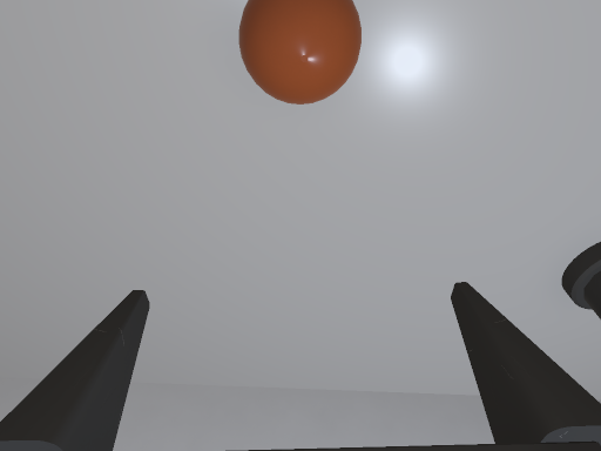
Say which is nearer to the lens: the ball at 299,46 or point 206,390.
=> the ball at 299,46
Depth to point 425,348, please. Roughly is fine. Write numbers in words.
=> four hundred seventy millimetres
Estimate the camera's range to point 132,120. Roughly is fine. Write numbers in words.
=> two hundred seventy-three millimetres
